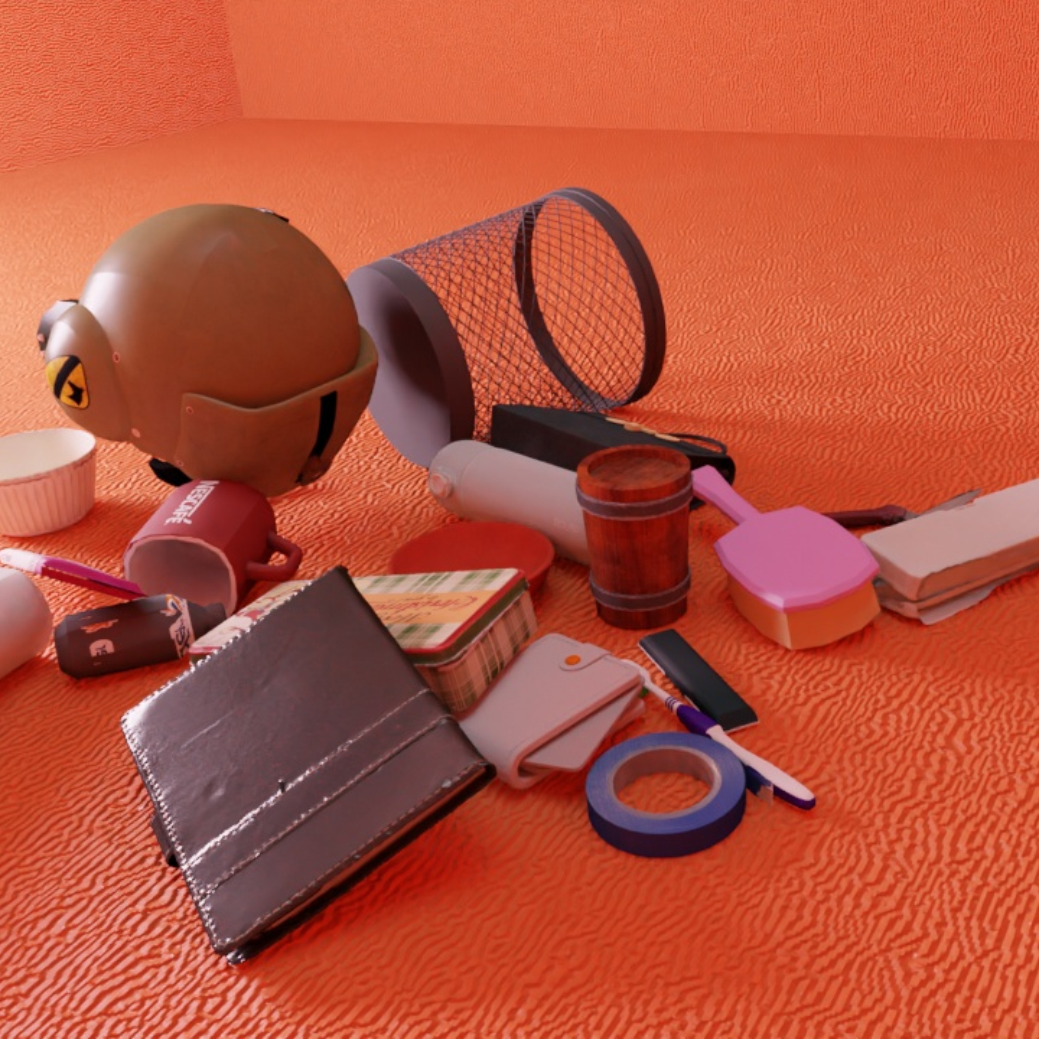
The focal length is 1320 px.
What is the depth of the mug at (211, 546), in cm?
98.6
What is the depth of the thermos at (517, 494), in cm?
105.5
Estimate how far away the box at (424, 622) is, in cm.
85.7
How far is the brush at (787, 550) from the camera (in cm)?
97.2
